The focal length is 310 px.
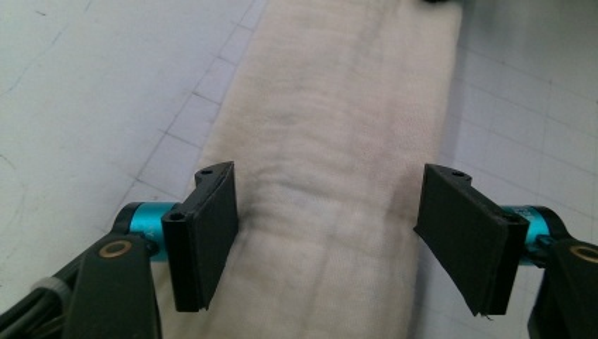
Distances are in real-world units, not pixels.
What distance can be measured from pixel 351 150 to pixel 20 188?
4.56 inches

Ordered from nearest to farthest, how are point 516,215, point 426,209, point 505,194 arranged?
point 516,215, point 426,209, point 505,194

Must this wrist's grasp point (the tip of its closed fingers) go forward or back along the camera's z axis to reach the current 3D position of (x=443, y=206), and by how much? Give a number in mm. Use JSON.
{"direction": "back", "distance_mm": 32}

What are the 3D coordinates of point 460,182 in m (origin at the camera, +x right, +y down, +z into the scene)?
(0.042, 0.004, 0.080)

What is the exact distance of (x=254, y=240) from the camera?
0.105 m

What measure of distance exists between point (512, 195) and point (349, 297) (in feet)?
0.260

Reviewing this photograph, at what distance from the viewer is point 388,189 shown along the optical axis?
0.117 metres

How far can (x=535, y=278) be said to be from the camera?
0.107 metres

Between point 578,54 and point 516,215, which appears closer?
point 516,215

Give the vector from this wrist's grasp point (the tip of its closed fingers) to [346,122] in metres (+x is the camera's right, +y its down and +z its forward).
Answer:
(0.010, -0.027, 0.011)

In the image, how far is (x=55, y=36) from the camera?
0.121 m

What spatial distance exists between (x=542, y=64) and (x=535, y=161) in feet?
0.180

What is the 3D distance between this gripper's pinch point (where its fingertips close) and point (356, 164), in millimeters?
16

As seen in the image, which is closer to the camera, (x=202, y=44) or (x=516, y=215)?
(x=516, y=215)

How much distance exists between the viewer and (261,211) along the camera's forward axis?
108 millimetres

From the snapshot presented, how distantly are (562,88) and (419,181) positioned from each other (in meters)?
0.093

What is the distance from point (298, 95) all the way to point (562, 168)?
117mm

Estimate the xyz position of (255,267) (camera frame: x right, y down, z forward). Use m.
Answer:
(-0.014, 0.033, 0.102)

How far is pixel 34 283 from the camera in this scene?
9.3 centimetres

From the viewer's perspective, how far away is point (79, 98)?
0.114 m

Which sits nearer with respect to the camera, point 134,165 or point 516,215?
point 516,215

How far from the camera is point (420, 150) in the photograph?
12.4cm

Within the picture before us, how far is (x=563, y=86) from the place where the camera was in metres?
0.145

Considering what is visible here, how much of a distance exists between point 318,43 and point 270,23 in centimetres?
2.3

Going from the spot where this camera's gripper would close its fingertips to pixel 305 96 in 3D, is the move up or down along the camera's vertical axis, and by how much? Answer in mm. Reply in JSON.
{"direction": "up", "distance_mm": 37}

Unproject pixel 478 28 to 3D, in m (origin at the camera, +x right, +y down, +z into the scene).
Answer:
(0.089, -0.070, 0.151)

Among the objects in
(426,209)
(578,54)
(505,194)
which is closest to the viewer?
(426,209)
